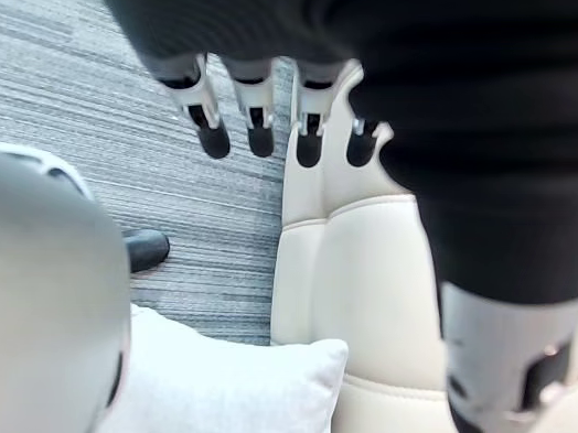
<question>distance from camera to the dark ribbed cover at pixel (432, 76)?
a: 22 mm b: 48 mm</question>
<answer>b</answer>
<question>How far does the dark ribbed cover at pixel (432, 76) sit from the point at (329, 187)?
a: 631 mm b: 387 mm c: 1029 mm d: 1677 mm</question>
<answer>b</answer>
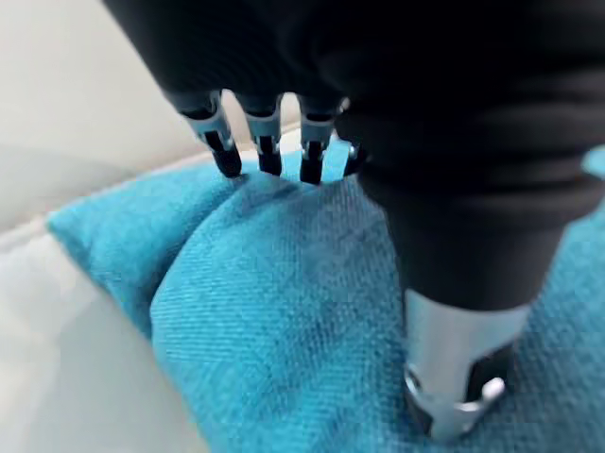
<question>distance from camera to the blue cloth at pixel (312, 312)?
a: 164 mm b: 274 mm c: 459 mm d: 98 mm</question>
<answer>d</answer>
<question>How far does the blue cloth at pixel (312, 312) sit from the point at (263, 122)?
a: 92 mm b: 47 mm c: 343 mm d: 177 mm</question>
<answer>a</answer>
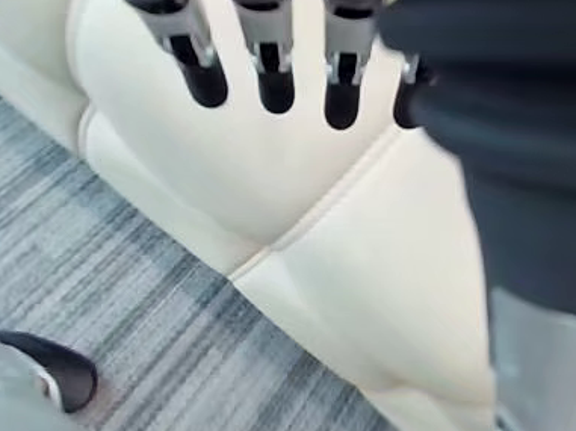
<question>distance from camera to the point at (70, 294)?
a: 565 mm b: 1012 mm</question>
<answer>a</answer>
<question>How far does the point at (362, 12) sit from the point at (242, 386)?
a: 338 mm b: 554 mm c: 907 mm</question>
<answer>b</answer>
